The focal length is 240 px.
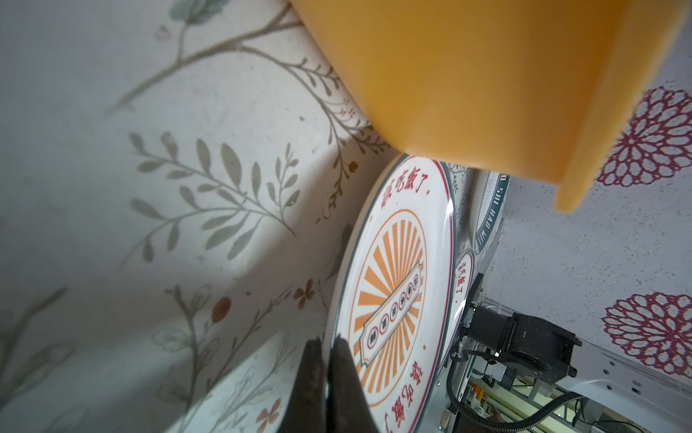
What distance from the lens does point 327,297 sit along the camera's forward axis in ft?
0.40

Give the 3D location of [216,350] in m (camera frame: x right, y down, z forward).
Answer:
(-0.037, 0.043, 0.082)

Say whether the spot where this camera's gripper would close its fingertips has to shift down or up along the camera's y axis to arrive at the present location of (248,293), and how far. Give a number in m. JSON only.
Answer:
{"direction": "up", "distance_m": 0.025}

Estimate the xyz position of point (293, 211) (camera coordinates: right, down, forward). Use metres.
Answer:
(-0.012, -0.001, 0.092)

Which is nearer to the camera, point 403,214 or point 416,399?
point 403,214

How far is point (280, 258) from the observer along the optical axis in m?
0.09

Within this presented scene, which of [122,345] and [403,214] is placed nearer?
[122,345]

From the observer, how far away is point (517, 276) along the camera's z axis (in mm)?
687

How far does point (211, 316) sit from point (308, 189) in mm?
53

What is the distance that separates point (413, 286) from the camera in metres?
0.18

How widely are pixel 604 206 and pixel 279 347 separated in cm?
74.1

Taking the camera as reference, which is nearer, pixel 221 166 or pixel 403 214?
pixel 221 166

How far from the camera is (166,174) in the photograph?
0.06 m

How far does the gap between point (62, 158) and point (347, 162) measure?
0.282 feet

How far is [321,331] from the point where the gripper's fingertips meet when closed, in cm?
3.2

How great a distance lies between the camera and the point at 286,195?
0.287 ft

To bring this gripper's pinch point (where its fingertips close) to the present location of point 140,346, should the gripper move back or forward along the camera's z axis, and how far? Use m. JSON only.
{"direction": "back", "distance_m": 0.030}

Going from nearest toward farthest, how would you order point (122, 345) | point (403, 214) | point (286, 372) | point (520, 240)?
point (122, 345) → point (286, 372) → point (403, 214) → point (520, 240)

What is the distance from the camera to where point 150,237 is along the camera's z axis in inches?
2.36

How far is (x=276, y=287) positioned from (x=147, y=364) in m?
0.04

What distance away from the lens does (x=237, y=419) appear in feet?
0.32

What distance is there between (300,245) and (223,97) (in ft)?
0.18

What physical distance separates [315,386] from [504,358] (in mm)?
503

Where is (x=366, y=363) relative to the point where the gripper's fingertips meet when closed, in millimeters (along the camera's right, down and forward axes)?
(25, 30, 47)

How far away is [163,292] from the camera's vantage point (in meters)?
0.07

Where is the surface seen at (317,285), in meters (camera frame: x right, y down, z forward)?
(-0.004, 0.031, 0.113)

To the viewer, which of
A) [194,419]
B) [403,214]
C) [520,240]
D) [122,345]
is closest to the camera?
[122,345]
